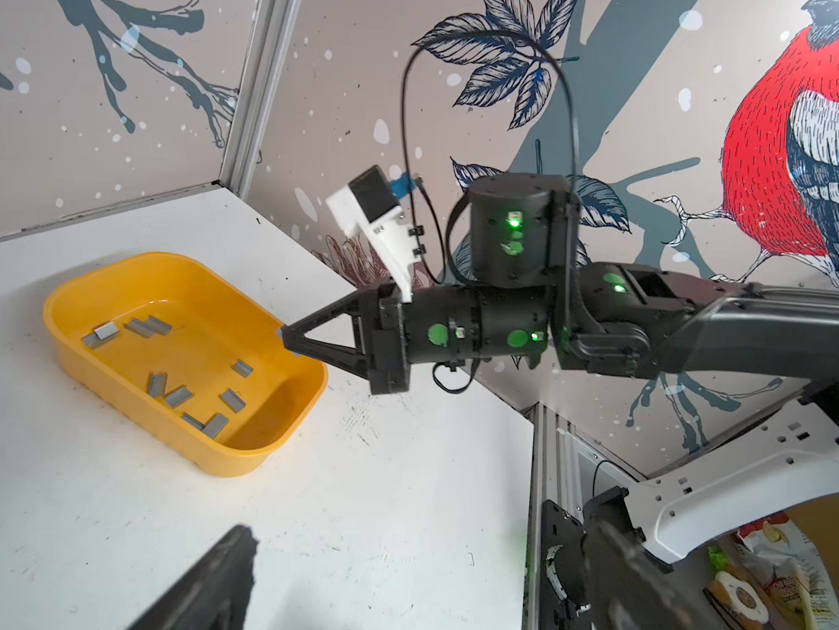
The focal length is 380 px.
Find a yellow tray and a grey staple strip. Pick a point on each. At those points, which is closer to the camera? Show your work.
Yellow tray: pixel (163, 286), depth ~ 44.9 cm
Grey staple strip: pixel (216, 424), depth ~ 39.5 cm
Compare the depths: 39.5 < 44.9
Closer to the camera: grey staple strip
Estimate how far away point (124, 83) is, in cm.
47.4
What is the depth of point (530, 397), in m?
0.768
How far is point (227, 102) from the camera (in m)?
0.634
